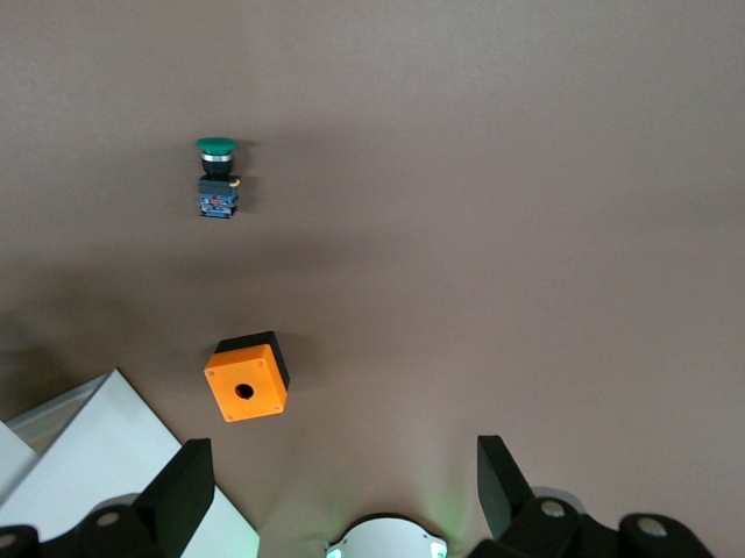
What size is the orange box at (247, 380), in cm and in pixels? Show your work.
True size ≈ 9.6 cm
Endpoints: (239, 338), (255, 416)
Apparent size = sqrt((255 - 239)^2 + (416 - 338)^2) = 80 px
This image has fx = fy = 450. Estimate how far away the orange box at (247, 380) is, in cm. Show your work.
Depth = focal length * true size / apparent size = 450 * 9.6 / 80 = 54.0 cm
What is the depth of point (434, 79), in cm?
44.8
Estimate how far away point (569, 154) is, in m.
0.481
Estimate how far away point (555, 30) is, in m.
0.432
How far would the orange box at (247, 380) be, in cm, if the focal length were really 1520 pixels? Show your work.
Depth = focal length * true size / apparent size = 1520 * 9.6 / 80 = 182.4 cm
